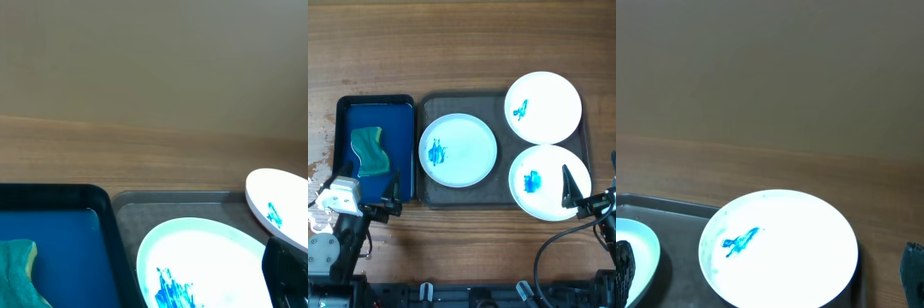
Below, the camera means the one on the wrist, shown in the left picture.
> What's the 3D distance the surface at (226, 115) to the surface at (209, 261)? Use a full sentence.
The surface at (209, 261) lies at a distance from the surface at (226, 115) of about 47.3 cm.
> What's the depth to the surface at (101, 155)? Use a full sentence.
In camera coordinates, the surface at (101, 155) has a depth of 50.5 cm.
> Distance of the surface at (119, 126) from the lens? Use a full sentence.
Along the camera's viewing axis, the surface at (119, 126) is 63.8 cm out.
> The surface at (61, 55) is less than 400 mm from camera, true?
no
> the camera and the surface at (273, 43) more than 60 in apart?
no
